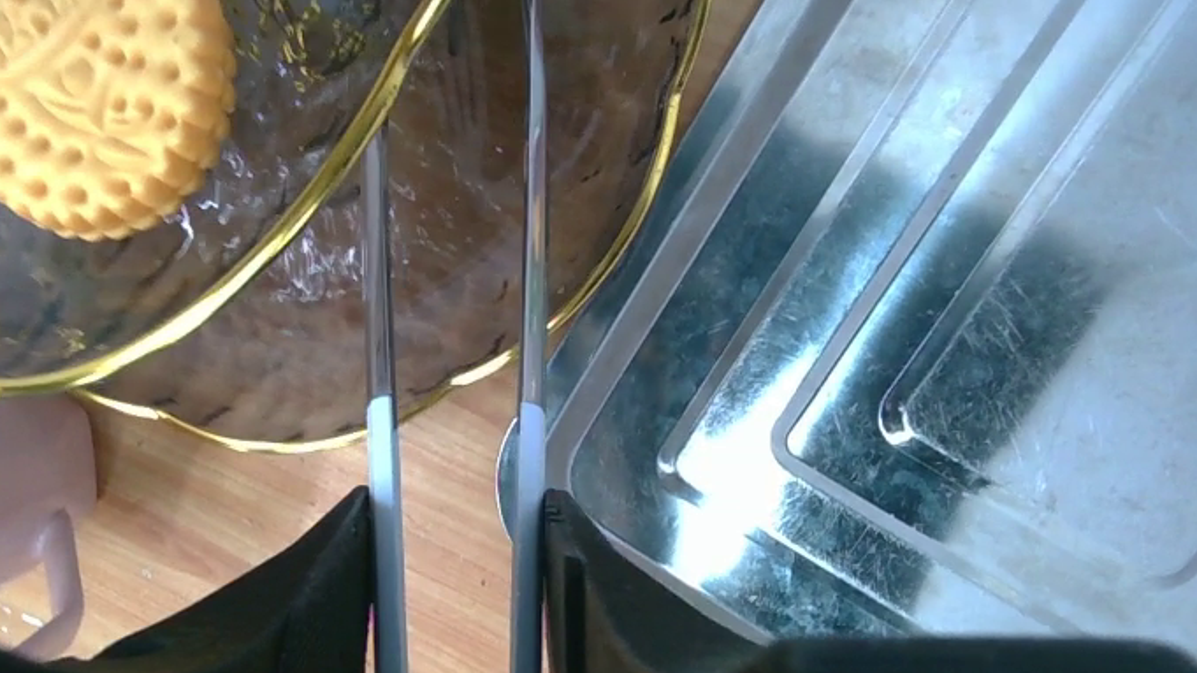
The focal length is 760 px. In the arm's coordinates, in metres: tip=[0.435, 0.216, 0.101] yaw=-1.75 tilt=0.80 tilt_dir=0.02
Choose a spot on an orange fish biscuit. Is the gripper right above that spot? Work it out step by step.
Orange fish biscuit: pixel (83, 81)
Spot straight below the gripper: (525, 456)
Gap right in the image ≈ -0.045 m
Gap up in the image ≈ 0.070 m
Image right, in the arm's axes = (cos(yaw), sin(yaw)) = (cos(-1.75), sin(-1.75)) = (-0.178, -0.984)
Image up, in the arm's axes = (-sin(yaw), cos(yaw)) = (0.984, -0.178)
Move = gap right × image right + gap up × image up = -0.045 × (-0.178, -0.984) + 0.070 × (0.984, -0.178) = (0.077, 0.032) m
Target = tip + move = (0.435, 0.216) + (0.077, 0.032) = (0.512, 0.248) m
Length of the move = √(0.077² + 0.032²) = 0.083 m
Lined up (within 0.02 m)? 0.083 ≥ 0.02, so no
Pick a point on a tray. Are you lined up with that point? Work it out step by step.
Tray: pixel (897, 371)
Spot straight below the gripper: (525, 456)
Gap right in the image ≈ 0.102 m
Gap up in the image ≈ 0.026 m
Image right, in the arm's axes = (cos(yaw), sin(yaw)) = (cos(-1.75), sin(-1.75)) = (-0.178, -0.984)
Image up, in the arm's axes = (-sin(yaw), cos(yaw)) = (0.984, -0.178)
Move = gap right × image right + gap up × image up = 0.102 × (-0.178, -0.984) + 0.026 × (0.984, -0.178) = (0.007, -0.105) m
Target = tip + move = (0.435, 0.216) + (0.007, -0.105) = (0.442, 0.111) m
Length of the move = √(0.007² + (-0.105)²) = 0.105 m
Lined up (within 0.02 m)? 0.105 ≥ 0.02, so no
